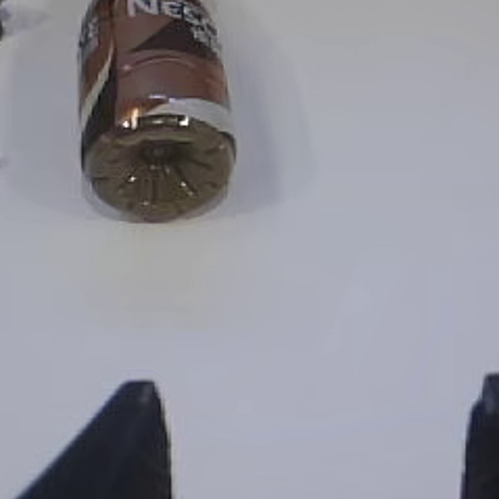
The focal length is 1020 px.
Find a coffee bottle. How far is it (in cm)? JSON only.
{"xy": [155, 115], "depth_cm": 36.3}
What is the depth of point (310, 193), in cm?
41.7
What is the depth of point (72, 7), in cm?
47.9
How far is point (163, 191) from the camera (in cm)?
39.0
